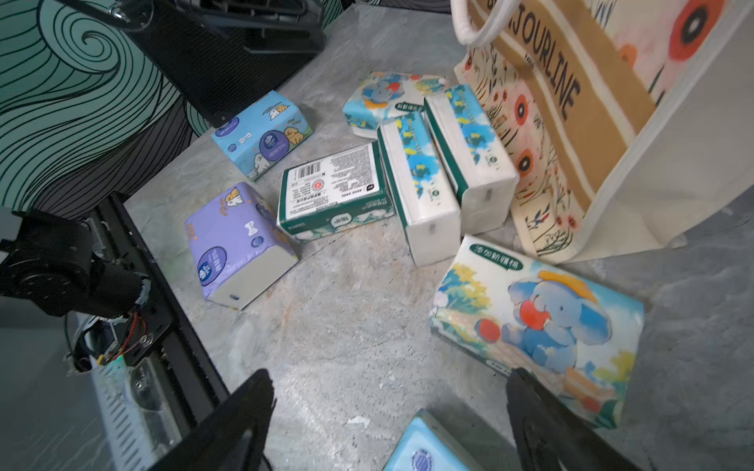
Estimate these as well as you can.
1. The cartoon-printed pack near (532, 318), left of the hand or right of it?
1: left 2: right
2
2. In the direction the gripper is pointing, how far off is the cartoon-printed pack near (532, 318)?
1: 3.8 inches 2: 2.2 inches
1
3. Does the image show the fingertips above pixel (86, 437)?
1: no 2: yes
2
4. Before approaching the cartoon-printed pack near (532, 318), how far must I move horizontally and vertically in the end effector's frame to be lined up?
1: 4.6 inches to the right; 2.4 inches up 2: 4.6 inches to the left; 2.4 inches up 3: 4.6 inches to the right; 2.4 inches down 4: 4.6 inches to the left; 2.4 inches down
3
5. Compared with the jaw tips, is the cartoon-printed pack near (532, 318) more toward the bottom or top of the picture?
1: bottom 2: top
2
